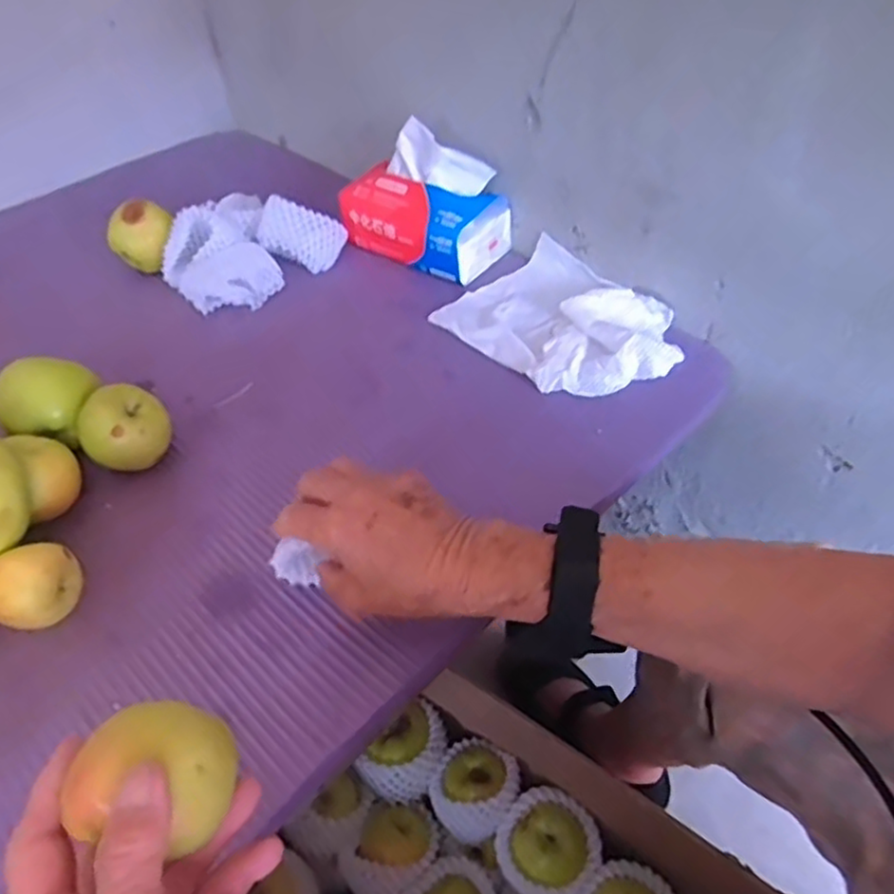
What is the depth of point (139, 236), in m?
0.676
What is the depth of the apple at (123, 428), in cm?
51.5
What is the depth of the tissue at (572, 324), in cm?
62.4
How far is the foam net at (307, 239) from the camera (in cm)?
70.8
